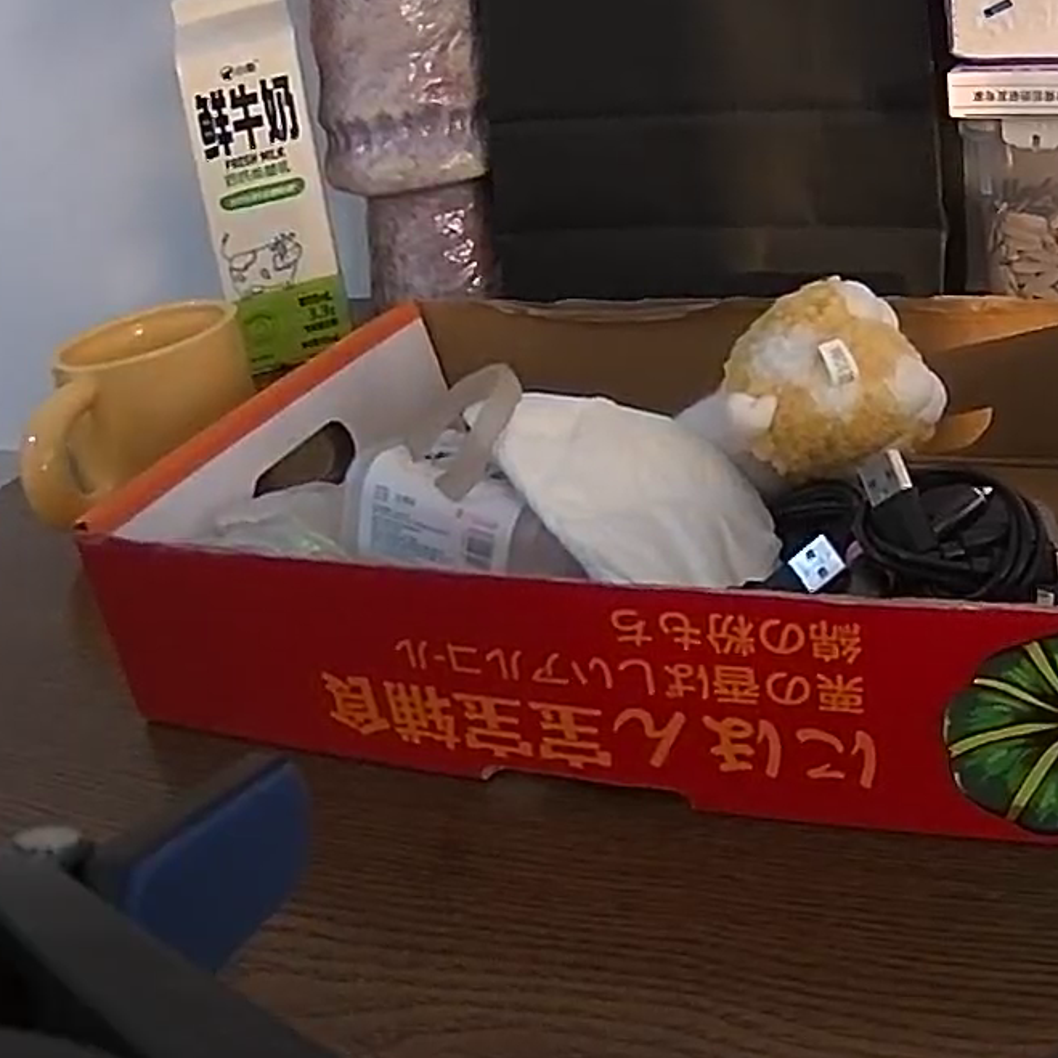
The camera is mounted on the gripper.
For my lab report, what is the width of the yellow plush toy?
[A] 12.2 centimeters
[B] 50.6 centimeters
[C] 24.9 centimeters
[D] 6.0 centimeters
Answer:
[D]
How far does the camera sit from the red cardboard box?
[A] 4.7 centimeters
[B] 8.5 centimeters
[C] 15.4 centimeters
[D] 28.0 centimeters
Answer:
[D]
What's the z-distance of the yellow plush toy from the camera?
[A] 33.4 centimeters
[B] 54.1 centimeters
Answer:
[A]
